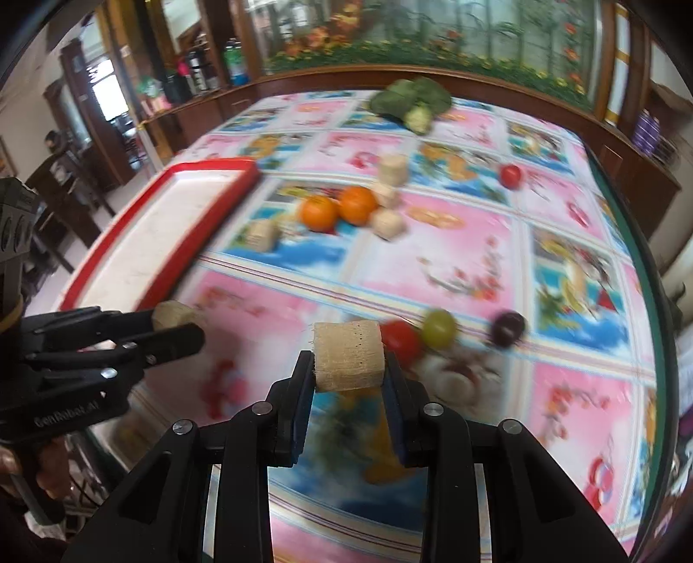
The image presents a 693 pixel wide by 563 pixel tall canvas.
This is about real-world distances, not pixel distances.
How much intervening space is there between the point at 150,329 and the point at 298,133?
379mm

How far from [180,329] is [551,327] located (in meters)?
0.250

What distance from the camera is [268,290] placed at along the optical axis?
206 mm

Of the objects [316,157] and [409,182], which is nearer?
[409,182]

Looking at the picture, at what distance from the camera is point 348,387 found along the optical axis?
0.106 m

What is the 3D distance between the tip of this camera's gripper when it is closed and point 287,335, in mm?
67

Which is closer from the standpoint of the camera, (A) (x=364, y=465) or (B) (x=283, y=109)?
(A) (x=364, y=465)

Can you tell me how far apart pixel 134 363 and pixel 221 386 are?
0.080 m

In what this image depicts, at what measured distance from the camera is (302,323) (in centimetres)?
18.6

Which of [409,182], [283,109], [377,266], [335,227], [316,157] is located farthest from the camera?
[283,109]

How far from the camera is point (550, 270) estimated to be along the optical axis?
7.30 inches

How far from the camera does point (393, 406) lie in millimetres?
85

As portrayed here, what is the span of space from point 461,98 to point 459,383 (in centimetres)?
122.9

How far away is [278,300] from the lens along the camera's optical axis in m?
0.200

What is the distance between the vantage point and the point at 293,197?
27.4 centimetres

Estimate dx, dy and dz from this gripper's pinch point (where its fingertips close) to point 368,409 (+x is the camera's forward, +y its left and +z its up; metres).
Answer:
(0.018, -0.013, -0.035)

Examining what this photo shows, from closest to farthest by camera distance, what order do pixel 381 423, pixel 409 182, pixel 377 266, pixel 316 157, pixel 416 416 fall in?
pixel 416 416 → pixel 381 423 → pixel 377 266 → pixel 409 182 → pixel 316 157

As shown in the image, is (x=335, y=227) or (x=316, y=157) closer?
(x=335, y=227)

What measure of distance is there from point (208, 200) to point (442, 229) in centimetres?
27.8

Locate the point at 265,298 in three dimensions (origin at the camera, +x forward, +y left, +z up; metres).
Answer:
(0.202, 0.062, -0.007)

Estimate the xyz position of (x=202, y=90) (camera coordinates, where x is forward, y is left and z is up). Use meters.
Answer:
(1.183, 0.927, 1.294)

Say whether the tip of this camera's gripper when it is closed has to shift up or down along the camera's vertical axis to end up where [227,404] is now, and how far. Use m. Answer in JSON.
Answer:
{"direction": "down", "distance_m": 0.041}

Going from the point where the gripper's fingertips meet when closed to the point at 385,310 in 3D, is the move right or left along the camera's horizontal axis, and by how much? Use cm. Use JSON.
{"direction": "right", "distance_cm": 2.7}

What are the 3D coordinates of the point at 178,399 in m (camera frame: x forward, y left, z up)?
(0.158, 0.124, -0.082)

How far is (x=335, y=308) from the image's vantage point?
19.1 cm

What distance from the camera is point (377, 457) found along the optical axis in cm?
12.9

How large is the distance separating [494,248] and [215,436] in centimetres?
23.5
